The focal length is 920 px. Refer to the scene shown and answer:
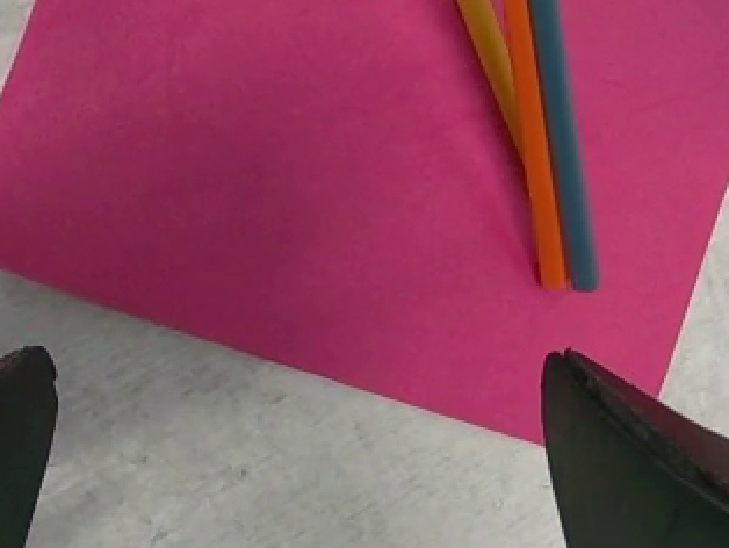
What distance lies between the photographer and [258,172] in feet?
0.722

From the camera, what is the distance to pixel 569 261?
0.245 meters

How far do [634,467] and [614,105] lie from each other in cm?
17.7

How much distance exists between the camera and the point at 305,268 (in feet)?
0.746

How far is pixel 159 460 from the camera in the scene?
0.216m

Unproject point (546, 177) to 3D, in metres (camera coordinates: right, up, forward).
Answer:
(0.046, 0.025, 0.235)

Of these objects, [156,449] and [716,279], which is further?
[716,279]

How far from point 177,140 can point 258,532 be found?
99 mm

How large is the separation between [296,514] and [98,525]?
5.0 cm

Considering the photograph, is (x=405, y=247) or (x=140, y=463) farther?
(x=405, y=247)

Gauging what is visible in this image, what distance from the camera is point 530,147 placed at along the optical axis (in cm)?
23.3

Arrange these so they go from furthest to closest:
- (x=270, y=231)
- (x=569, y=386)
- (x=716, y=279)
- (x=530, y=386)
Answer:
(x=716, y=279) > (x=530, y=386) > (x=270, y=231) > (x=569, y=386)

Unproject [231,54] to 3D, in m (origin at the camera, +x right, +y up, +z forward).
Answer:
(-0.032, 0.052, 0.215)

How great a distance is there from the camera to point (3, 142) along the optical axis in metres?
0.194

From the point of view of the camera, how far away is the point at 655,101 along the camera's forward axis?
27.0 cm

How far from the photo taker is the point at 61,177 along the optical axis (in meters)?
0.199

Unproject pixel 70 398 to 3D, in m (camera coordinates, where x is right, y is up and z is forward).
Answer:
(-0.067, -0.028, 0.206)

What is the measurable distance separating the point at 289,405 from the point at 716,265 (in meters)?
0.146

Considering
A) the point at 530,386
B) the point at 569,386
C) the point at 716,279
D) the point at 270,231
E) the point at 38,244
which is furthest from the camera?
the point at 716,279

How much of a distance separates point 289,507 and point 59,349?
7.1 cm

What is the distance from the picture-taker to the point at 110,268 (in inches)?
8.12

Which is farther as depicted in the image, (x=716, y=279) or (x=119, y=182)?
(x=716, y=279)

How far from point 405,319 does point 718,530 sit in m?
0.159
